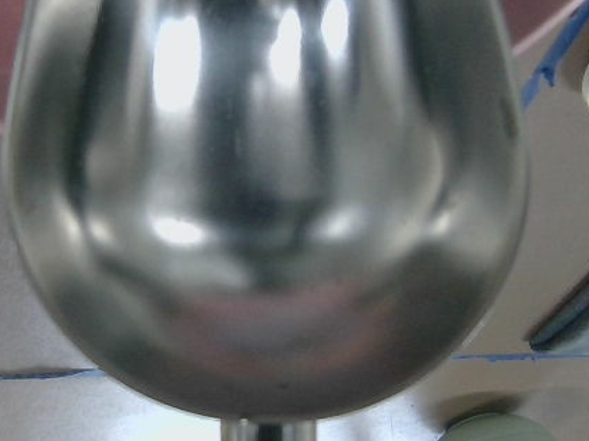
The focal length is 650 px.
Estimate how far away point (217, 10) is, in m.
0.113
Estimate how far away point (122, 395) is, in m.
0.472
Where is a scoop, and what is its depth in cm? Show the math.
Position in the image: (265, 155)
Edges: (6, 151), (524, 151)
Span in the image = 524 - 6 = 518 px
Real span: about 9.2 cm
Distance from the camera = focal length * real span / span in the image = 650 * 9.2 / 518 = 11.5 cm
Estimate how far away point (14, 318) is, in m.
0.380
